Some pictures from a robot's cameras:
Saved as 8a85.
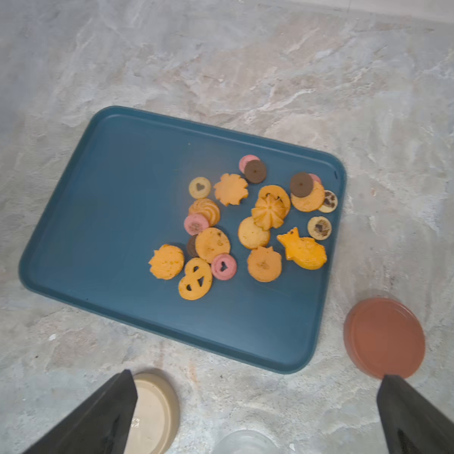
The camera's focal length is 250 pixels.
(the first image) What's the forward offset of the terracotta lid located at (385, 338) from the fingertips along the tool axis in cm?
Roughly 14.8 cm

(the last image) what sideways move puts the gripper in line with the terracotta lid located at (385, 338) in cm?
14.4 cm to the right

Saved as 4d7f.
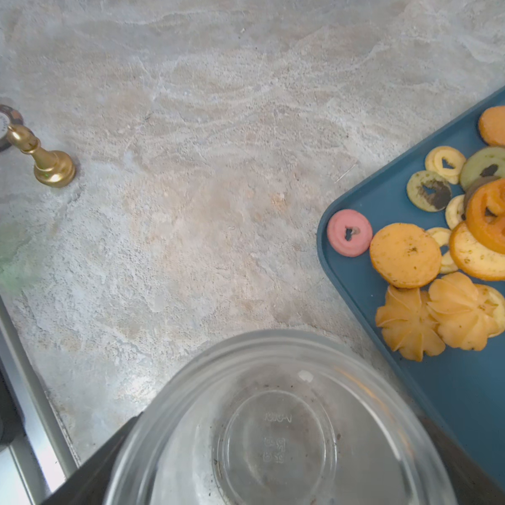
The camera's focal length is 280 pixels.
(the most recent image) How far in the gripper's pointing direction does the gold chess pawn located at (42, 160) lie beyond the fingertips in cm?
Roughly 13.8 cm

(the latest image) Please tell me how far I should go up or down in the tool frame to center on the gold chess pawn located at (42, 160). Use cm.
6.3 cm up

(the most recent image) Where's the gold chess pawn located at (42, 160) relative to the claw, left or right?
Left

